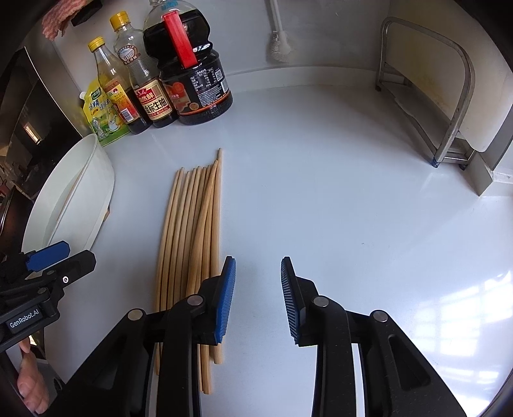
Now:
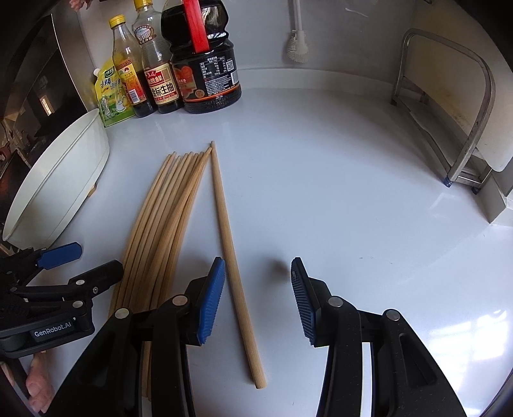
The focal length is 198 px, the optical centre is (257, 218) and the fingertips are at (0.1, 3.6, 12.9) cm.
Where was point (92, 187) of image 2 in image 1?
[106, 211]
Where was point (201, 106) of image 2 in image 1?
[197, 118]
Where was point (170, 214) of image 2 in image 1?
[195, 227]
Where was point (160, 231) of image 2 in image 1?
[189, 242]
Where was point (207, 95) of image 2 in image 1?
[202, 106]
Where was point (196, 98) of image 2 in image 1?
[191, 111]
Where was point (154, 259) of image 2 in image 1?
[189, 268]
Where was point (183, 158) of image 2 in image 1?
[193, 173]
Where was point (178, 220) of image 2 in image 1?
[203, 231]
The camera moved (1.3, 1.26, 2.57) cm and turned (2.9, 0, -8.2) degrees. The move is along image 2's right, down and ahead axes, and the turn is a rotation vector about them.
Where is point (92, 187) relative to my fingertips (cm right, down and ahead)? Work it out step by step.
In image 1: (106, 211)
Lens distortion: too large to triangulate
Depth ≈ 20.3 cm
Right of the camera ≈ -23.3 cm
Down from the camera ≈ -4.3 cm
From the fingertips = (right, down, depth) − fingertips = (-23.3, -4.3, 20.3) − (0.1, 3.6, 12.9) = (-23.4, -7.9, 7.4) cm
Between the fingers? no
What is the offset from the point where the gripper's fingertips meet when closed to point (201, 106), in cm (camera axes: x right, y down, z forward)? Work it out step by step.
In image 1: (197, 118)
Lens distortion: too large to triangulate
Depth ≈ 26.2 cm
Right of the camera ≈ -8.7 cm
Down from the camera ≈ -17.2 cm
From the fingertips = (right, down, depth) − fingertips = (-8.7, -17.2, 26.2) − (0.1, 3.6, 12.9) = (-8.8, -20.8, 13.3) cm
Between the fingers? no
